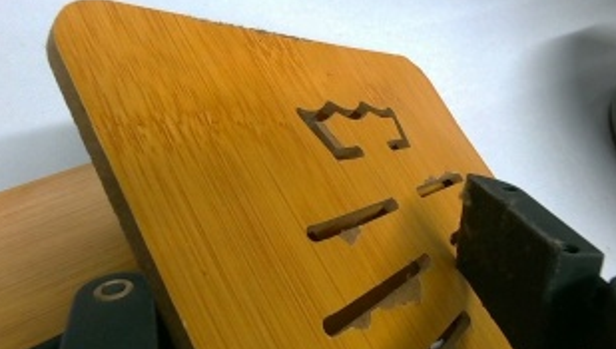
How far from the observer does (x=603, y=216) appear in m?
0.176

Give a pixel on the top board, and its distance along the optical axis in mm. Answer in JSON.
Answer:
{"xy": [242, 140], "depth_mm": 77}

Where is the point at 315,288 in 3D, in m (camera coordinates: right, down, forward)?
(0.001, 0.018, 0.070)

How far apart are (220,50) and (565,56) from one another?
204 millimetres

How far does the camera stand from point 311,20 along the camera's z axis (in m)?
0.176

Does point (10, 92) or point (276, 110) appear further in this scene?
point (10, 92)

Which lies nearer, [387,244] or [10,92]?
[387,244]

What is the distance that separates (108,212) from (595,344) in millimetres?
108

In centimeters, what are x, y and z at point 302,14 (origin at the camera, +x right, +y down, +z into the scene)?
(-0.2, -6.4, 17.6)

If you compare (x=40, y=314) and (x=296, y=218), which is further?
(x=40, y=314)

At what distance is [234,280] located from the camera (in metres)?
0.063

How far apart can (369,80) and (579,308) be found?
7.7 centimetres

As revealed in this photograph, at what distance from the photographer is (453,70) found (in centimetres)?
18.9

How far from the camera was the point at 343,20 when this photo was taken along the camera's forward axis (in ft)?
0.595

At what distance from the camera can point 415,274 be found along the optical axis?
0.085 m

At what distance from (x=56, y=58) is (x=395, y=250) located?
67mm

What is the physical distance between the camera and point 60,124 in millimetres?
126

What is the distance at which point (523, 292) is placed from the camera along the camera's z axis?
0.072 meters
